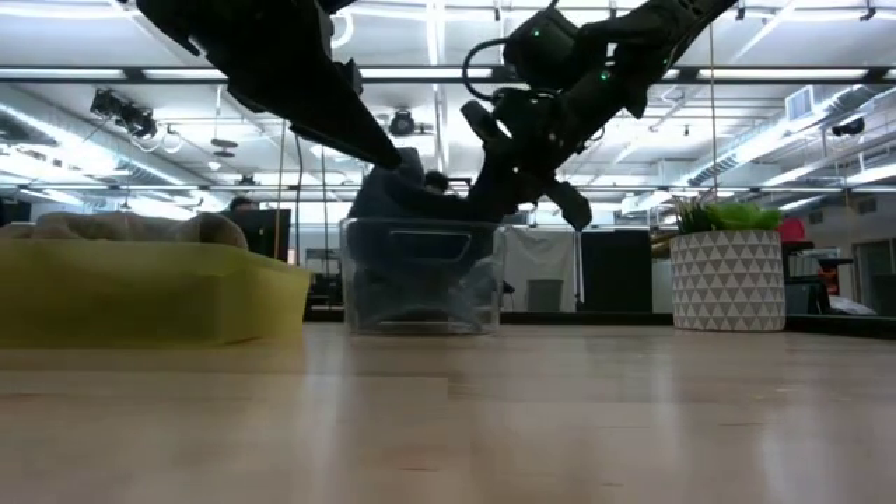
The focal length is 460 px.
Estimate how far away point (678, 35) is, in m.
0.43
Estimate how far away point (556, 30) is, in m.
0.47
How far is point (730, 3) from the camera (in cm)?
45.2
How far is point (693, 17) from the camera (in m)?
0.42
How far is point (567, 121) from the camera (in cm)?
39.5
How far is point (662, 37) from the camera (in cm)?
42.5
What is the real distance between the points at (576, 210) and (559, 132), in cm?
7.2
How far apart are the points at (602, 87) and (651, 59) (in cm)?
5.0
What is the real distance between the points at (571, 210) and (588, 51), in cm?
18.5
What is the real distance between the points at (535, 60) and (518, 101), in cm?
9.5
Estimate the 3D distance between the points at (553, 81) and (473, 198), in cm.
14.8
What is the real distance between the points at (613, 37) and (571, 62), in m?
0.04
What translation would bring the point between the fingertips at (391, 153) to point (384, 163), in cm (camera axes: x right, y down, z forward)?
-0.6, 0.2, 1.7
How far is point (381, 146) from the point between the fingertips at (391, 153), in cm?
2.1
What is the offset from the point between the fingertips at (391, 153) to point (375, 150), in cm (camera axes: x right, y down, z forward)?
-0.5, 0.3, -2.1
